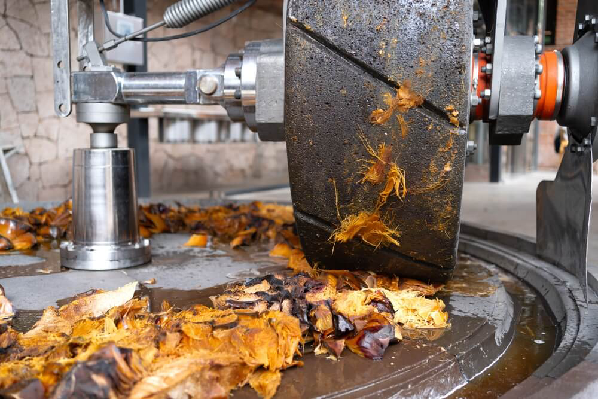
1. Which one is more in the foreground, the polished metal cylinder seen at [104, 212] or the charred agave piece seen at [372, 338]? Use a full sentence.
Of the polished metal cylinder seen at [104, 212] and the charred agave piece seen at [372, 338], the lower depth value goes to the charred agave piece.
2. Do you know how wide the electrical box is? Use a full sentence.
From the image, the width of the electrical box is estimated at 25 centimeters.
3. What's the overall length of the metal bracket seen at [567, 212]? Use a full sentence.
The longest visible dimension of the metal bracket seen at [567, 212] is 51 centimeters.
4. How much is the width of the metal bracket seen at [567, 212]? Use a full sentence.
The physical width of the metal bracket seen at [567, 212] comes out to 17 centimeters.
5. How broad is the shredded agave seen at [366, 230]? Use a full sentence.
To fit around the shredded agave seen at [366, 230], the fingers should spread 8 centimeters.
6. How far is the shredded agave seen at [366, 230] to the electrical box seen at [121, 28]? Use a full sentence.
Measured in 3D, the distance from the shredded agave seen at [366, 230] to the electrical box seen at [121, 28] is 249 centimeters.
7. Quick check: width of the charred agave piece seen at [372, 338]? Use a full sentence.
The charred agave piece seen at [372, 338] is approximately 8 centimeters in width.
